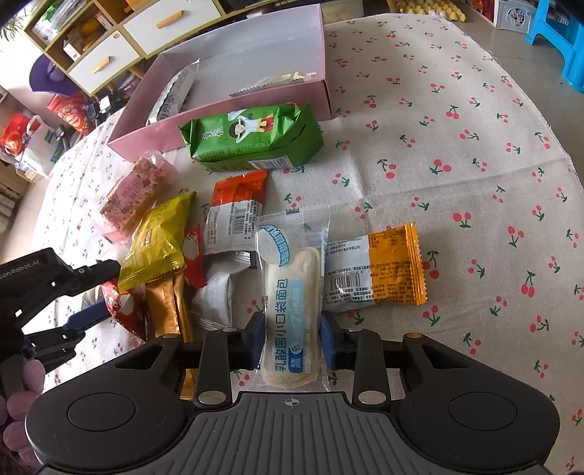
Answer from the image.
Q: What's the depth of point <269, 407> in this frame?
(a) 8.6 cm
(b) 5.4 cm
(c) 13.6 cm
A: b
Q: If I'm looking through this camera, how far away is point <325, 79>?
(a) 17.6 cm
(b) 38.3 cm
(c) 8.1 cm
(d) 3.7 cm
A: a
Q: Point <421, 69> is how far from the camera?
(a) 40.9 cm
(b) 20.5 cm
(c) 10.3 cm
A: b
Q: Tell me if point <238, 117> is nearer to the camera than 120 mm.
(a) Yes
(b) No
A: b
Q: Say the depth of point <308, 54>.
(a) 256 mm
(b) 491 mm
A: a
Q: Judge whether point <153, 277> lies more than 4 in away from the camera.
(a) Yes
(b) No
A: a
